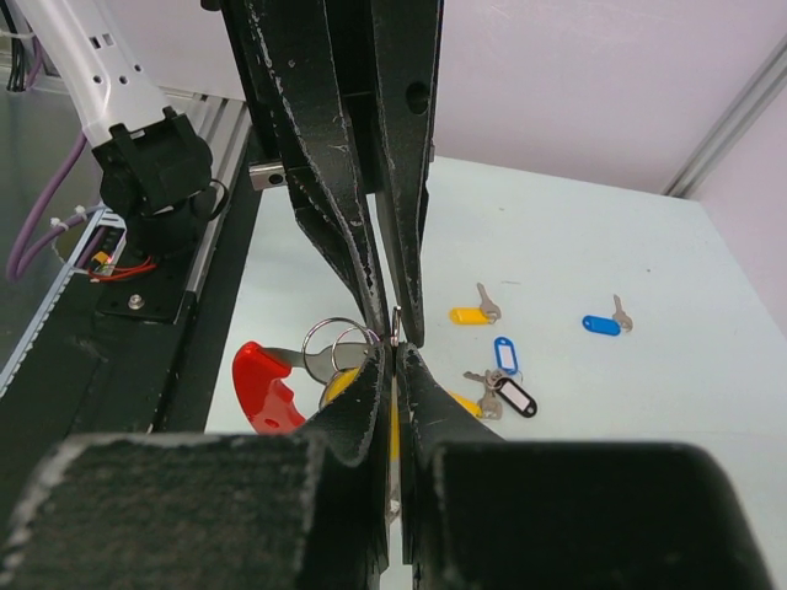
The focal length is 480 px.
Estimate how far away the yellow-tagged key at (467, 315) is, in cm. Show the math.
Real size ≈ 4.1 cm
Endpoints: (449, 315), (485, 315)
Size in pixels = 485 - 449 = 36 px
Depth = focal length · real size / size in pixels = 480 · 4.1 / 36 = 54.7 cm
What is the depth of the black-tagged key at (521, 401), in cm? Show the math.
Real size ≈ 4.7 cm
Endpoints: (500, 381), (535, 414)
Size in pixels = √((535 - 500)² + (414 - 381)²) = 48 px
Depth = focal length · real size / size in pixels = 480 · 4.7 / 48 = 47.0 cm
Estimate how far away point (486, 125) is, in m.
0.753
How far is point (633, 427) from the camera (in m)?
0.496
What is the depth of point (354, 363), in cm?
16.2
